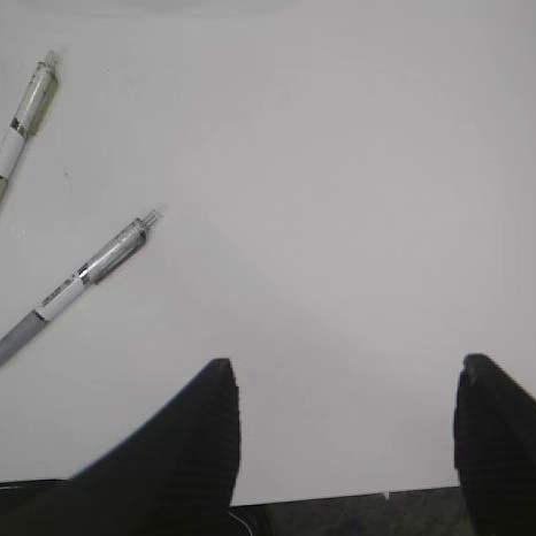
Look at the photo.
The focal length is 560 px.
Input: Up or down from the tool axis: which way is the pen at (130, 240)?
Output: Shift down.
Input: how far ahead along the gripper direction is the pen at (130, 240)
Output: 24.4 cm ahead.
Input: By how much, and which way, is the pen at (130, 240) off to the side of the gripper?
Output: Around 13.6 cm to the left.
